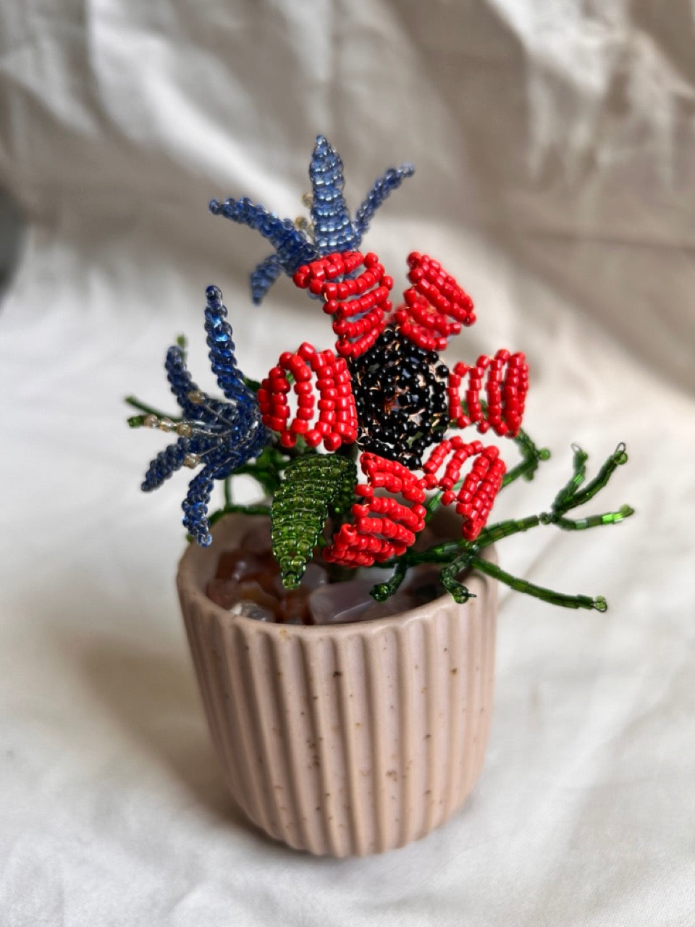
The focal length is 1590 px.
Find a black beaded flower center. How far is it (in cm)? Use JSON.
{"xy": [399, 397], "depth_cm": 31.4}
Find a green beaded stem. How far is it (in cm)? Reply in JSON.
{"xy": [509, 527], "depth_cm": 32.3}
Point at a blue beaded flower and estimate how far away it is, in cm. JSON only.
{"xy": [208, 422], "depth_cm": 32.7}
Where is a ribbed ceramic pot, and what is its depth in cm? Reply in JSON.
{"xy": [344, 712], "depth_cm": 31.8}
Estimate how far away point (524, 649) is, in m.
0.415
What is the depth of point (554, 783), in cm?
37.2
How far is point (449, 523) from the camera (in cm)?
35.3
